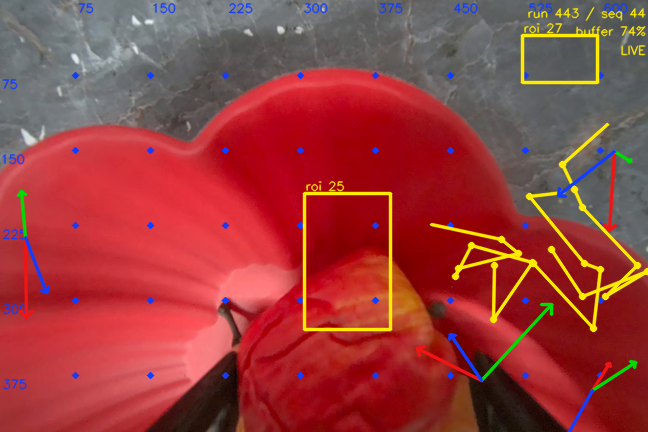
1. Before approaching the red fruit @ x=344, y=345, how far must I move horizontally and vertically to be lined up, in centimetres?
left 0.3 cm, up 2.7 cm
